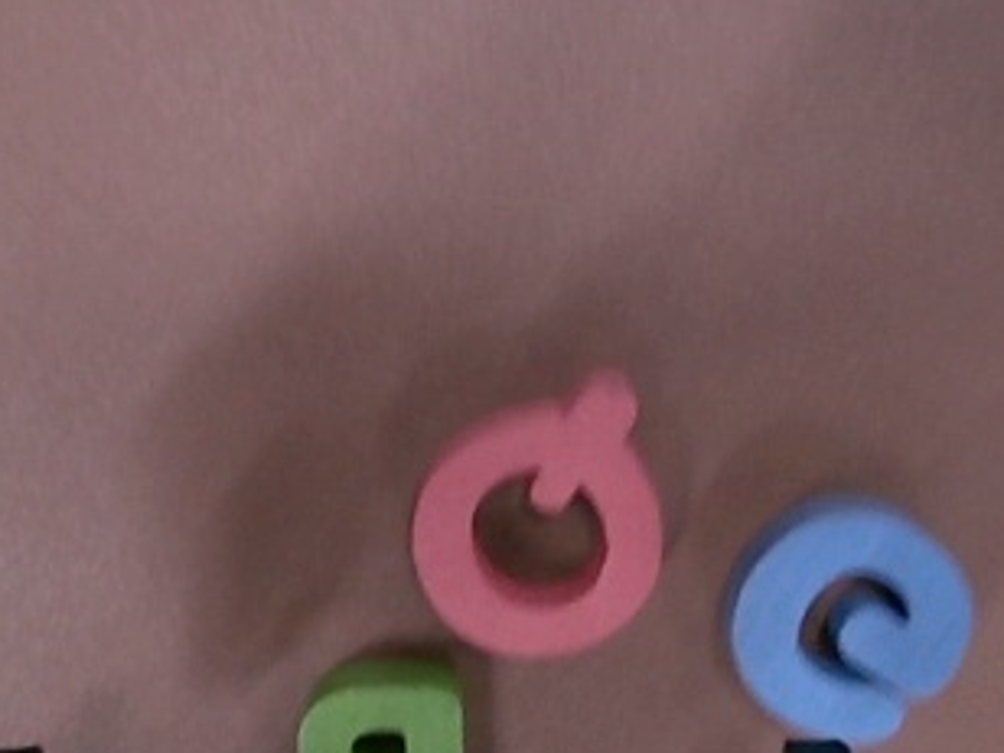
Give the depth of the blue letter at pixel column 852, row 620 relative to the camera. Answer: about 0.169 m
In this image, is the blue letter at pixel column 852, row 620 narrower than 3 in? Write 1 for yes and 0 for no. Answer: 1
